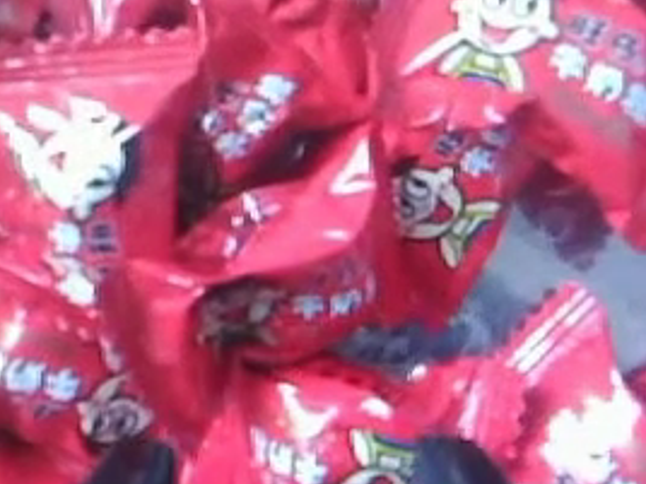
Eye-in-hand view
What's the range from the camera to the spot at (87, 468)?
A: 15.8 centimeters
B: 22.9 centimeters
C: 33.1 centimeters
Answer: A: 15.8 centimeters
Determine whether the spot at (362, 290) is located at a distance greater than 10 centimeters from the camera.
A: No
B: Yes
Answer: B: Yes
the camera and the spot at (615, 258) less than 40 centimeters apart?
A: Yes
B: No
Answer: A: Yes
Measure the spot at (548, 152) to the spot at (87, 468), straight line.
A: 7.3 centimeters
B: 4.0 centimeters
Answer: A: 7.3 centimeters
